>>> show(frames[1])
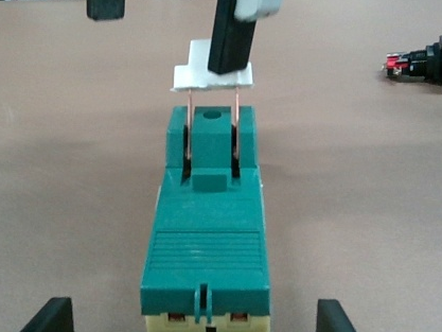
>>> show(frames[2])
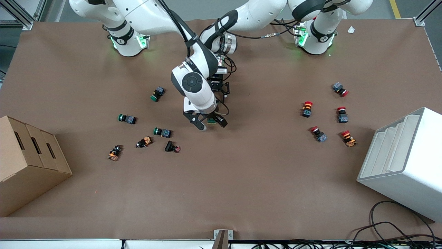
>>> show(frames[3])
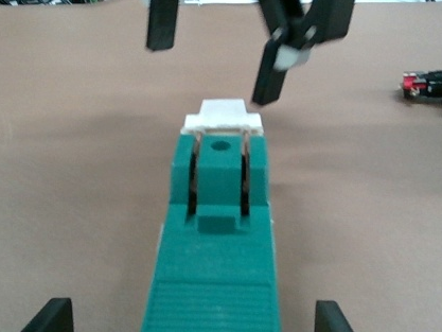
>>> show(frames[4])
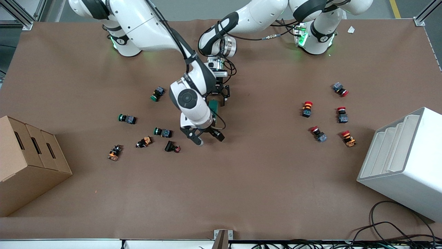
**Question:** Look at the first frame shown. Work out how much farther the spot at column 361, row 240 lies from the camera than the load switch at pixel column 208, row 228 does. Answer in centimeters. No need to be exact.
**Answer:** 4

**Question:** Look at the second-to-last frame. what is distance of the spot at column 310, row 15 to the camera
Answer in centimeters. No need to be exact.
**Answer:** 21

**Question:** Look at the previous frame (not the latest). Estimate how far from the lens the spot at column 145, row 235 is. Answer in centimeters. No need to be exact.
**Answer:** 20

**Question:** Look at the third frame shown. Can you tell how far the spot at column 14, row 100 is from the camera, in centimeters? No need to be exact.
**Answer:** 34

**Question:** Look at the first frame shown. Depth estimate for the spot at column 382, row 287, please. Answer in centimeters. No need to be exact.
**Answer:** 17

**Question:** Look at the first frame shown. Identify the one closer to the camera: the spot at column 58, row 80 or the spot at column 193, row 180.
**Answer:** spot at column 193, row 180

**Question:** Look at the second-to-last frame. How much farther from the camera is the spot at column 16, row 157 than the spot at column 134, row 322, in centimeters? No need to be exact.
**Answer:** 10

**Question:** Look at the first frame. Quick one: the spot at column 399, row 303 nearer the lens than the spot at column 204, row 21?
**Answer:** yep

